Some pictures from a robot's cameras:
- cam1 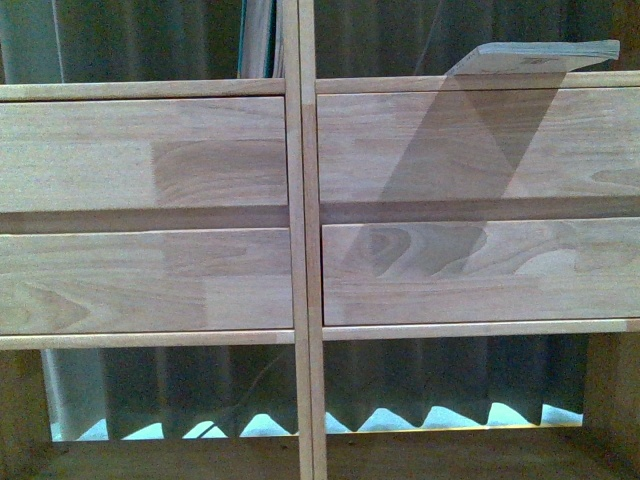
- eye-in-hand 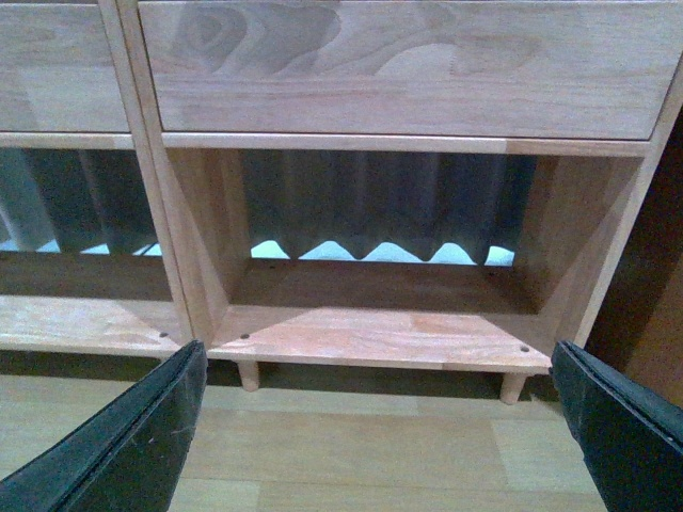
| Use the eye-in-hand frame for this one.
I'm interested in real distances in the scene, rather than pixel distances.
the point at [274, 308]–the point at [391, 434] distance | 29.6 cm |
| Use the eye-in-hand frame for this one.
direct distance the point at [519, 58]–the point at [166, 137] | 37.5 cm |
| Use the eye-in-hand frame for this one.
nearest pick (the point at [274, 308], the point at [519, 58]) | the point at [519, 58] |
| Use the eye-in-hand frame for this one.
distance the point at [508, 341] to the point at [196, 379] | 69.5 cm |
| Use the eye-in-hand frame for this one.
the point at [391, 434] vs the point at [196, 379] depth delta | 60.6 cm |
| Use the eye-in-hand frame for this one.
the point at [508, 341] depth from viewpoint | 70.7 cm |
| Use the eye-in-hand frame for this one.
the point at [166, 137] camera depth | 46.9 cm |
